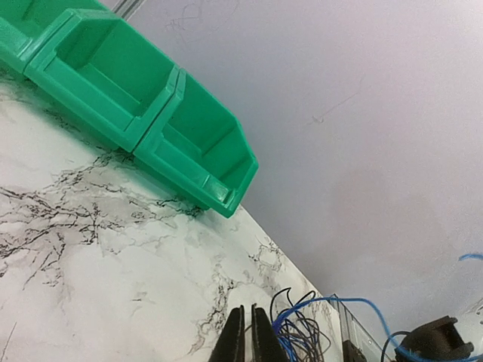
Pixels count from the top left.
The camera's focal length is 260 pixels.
- Measured only along the gripper's pointing direction, how far away from the fingertips is the green bin located at column 210, row 158?
- Estimated 27.6 centimeters.
- The green bin located at column 210, row 158 left of the gripper? Yes or no?
- Yes
